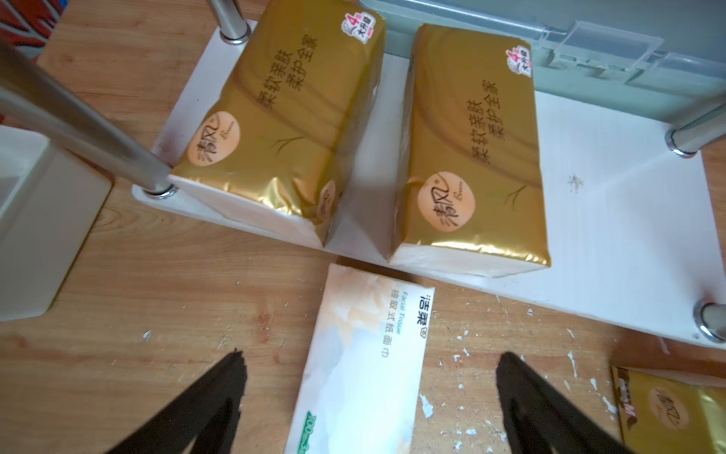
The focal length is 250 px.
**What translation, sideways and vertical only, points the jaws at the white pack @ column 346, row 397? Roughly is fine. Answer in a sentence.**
To face the white pack @ column 346, row 397 head-on, the hand should translate 1 centimeter to the left and 10 centimeters down.

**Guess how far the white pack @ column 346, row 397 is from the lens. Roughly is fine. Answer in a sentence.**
Seen from the camera, the white pack @ column 346, row 397 lies at a depth of 18 centimeters.

